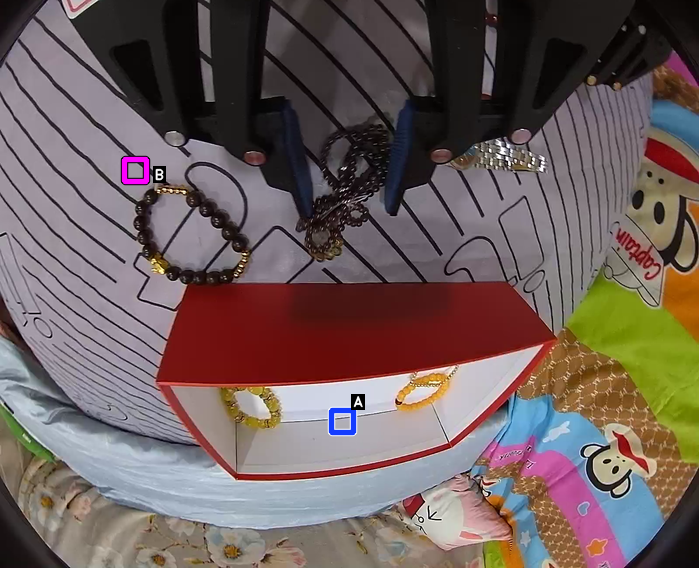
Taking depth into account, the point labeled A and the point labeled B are 28 cm apart.
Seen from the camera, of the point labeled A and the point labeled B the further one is the point labeled A.
